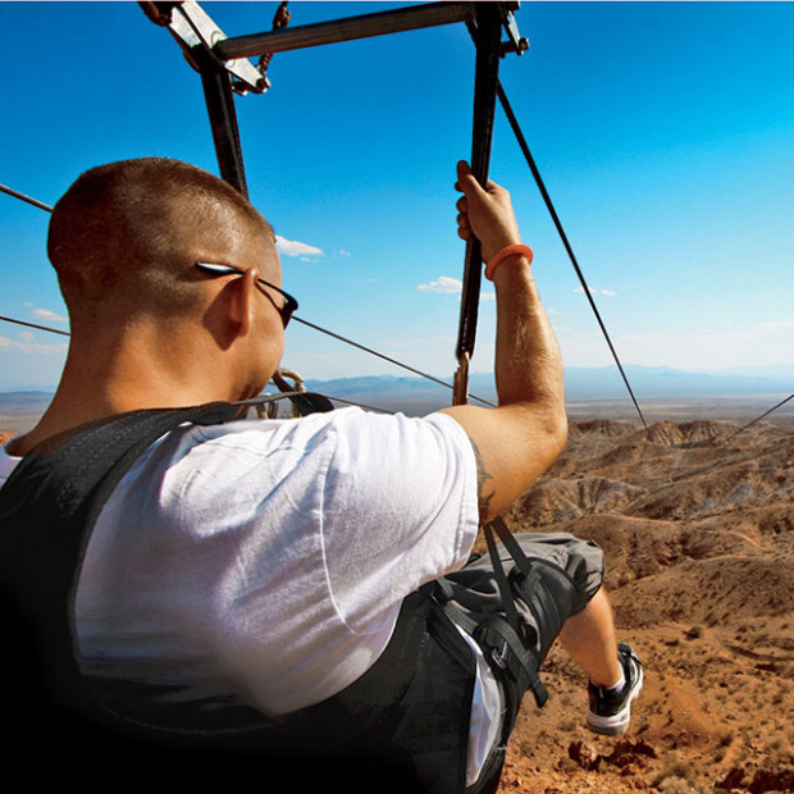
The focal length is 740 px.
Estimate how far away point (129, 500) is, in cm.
60.4
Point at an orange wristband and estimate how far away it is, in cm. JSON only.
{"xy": [506, 255], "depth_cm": 85.3}
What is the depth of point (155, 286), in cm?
72.7
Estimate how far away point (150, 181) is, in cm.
77.1
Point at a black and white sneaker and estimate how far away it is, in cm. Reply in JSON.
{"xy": [612, 701], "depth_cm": 143.5}
